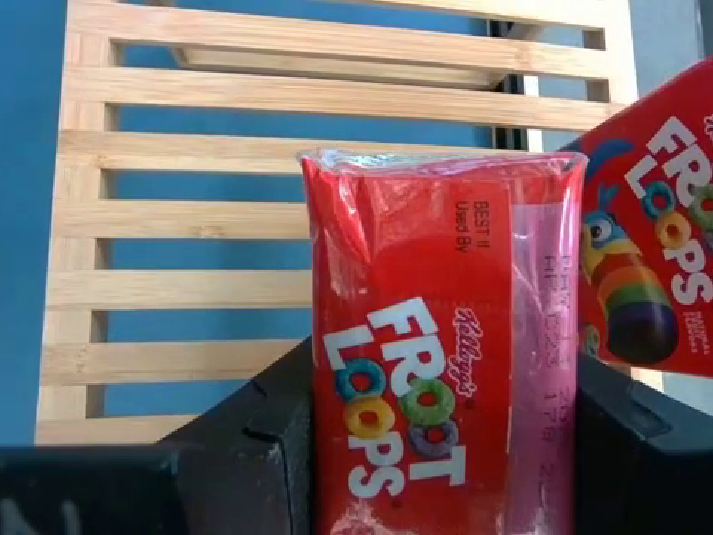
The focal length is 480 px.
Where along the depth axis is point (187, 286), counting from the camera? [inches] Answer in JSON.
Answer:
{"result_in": 7.6}
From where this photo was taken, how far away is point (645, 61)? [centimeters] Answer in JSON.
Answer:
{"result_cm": 139.1}
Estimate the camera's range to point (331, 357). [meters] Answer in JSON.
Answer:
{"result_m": 0.074}
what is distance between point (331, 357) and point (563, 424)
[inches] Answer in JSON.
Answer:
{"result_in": 1.5}
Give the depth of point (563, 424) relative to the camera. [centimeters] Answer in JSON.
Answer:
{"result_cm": 7.2}
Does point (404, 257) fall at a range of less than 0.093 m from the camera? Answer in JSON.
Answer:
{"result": true}
